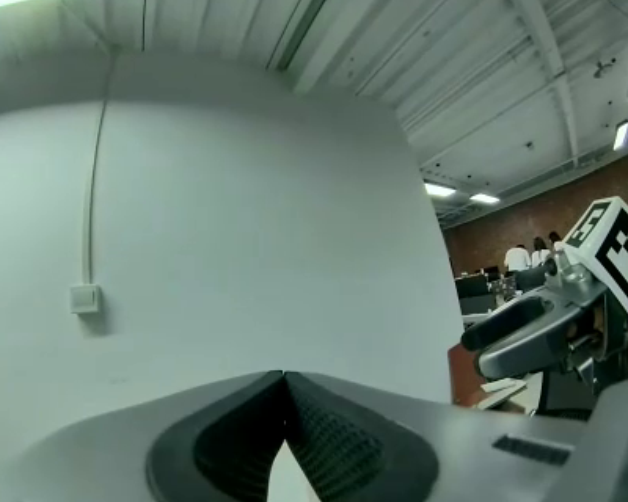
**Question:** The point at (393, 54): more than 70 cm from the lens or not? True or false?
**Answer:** True.

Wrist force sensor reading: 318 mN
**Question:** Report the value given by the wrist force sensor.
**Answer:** 318 mN

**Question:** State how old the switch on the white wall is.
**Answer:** Can't tell from the photo

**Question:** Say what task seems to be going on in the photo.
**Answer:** Unclear; a gripper is facing a wall with a switch

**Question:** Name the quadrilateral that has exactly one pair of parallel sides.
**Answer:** A trapezoid (trapezium in British English)

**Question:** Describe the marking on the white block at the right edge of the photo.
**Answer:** A black-and-white square marker pattern

